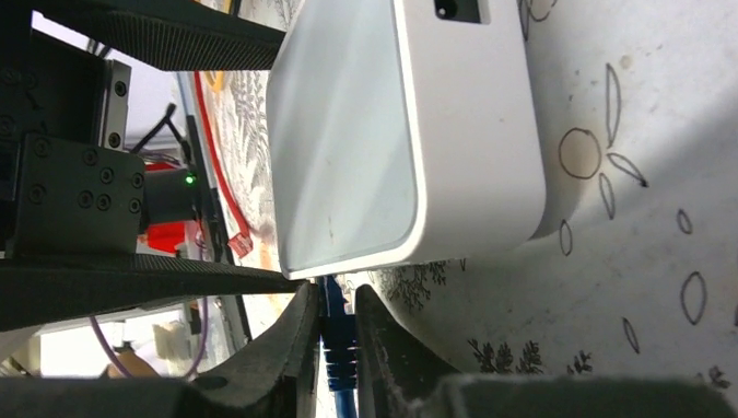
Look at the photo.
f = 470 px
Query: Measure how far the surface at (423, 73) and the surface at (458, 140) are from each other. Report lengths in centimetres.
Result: 1.1 cm
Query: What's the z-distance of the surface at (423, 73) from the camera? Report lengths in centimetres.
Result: 7.1 cm
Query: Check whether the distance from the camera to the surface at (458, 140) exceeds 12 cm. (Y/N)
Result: N
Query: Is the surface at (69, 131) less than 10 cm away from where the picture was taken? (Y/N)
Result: N
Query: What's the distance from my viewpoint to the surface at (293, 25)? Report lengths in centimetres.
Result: 12.8 cm
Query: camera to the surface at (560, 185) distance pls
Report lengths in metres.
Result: 0.083 m
